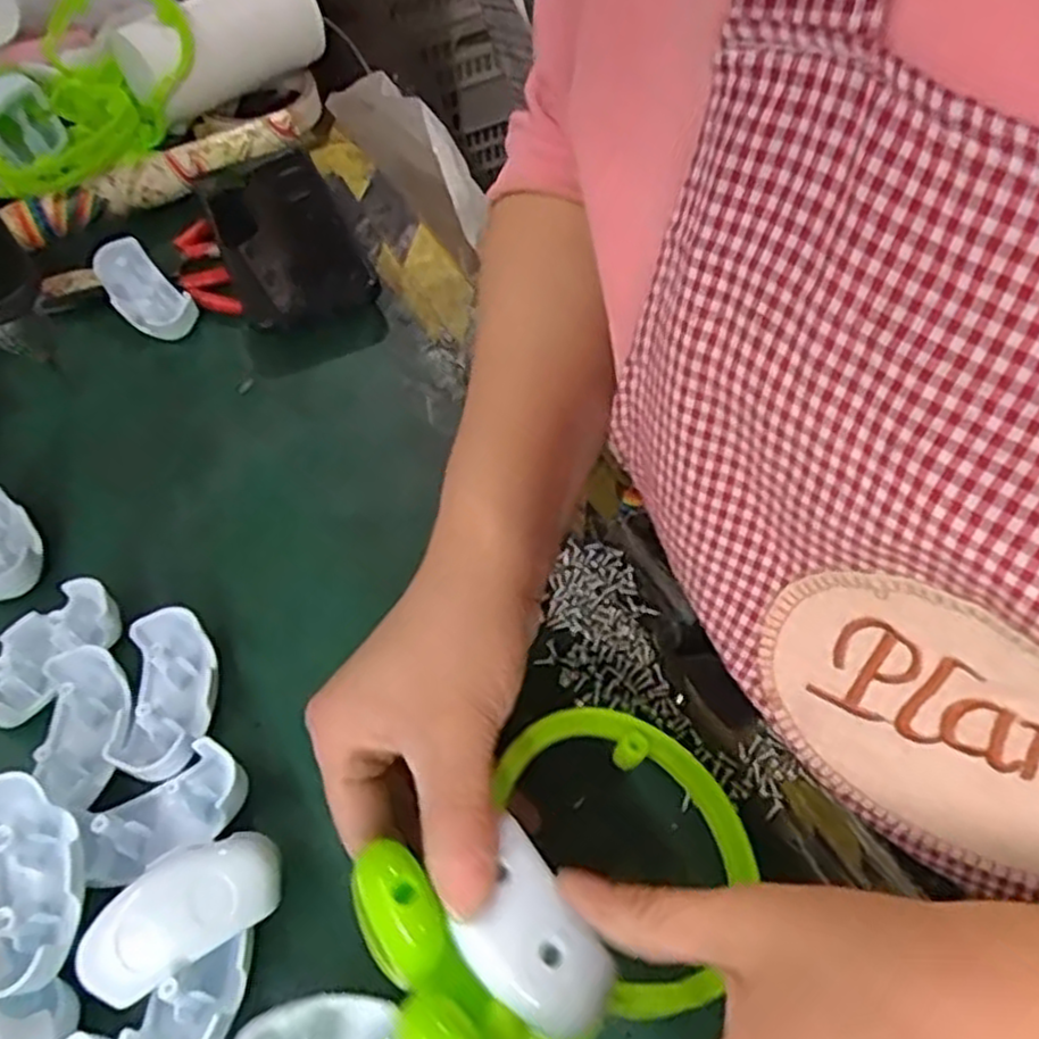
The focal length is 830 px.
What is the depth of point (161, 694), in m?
0.320
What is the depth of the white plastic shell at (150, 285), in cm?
48.2
